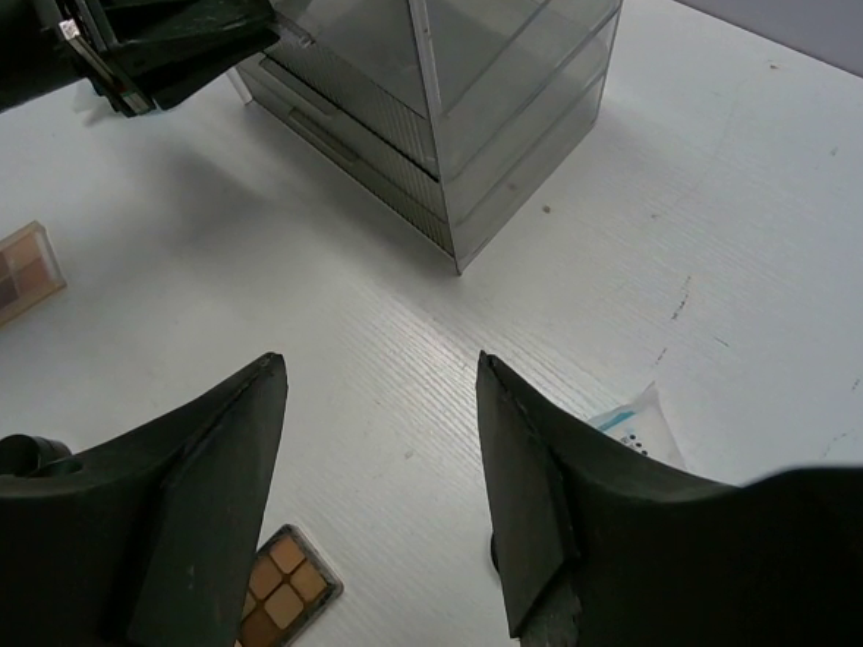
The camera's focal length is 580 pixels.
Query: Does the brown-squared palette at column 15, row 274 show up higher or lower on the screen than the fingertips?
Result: In the camera image, the brown-squared palette at column 15, row 274 appears higher than the fingertips.
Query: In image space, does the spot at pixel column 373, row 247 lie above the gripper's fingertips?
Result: Yes.
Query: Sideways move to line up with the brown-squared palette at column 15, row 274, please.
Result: Should be 31.1 centimetres to the left.
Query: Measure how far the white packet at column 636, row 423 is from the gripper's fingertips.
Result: 22.1 centimetres.
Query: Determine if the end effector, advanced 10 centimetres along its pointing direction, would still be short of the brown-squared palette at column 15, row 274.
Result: yes
